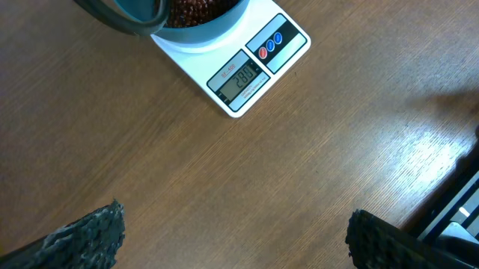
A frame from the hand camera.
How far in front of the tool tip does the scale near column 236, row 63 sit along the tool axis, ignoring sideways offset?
26 cm.

